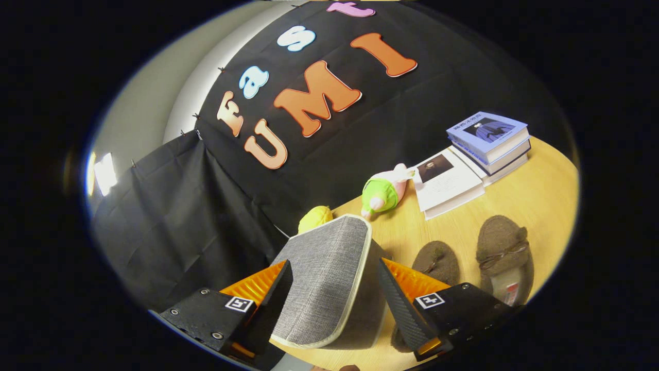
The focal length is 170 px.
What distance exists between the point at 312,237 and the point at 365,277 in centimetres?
12.6

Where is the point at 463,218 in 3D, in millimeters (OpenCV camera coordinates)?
(265, 62, 267)

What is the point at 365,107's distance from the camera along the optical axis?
1.978ft

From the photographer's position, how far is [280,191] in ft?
3.29

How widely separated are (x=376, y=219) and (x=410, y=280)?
417 mm

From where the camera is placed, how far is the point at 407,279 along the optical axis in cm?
9.9

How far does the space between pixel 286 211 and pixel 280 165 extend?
1.205ft

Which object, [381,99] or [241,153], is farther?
[241,153]

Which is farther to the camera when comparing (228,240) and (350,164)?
(228,240)

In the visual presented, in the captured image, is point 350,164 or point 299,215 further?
point 299,215

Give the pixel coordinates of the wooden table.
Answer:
(545,200)

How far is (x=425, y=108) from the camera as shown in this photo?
1.724 ft

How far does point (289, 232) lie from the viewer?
3.939 feet

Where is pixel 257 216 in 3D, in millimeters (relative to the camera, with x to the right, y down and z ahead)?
(-529, 189, 1080)

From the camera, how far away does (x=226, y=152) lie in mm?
976

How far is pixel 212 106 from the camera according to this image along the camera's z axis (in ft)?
2.69

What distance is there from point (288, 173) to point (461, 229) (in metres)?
0.85

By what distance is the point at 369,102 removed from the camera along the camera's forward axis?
0.59 metres

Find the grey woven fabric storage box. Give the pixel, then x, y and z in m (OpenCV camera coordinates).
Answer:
[324, 279], at (-0.011, 0.111, 0.166)
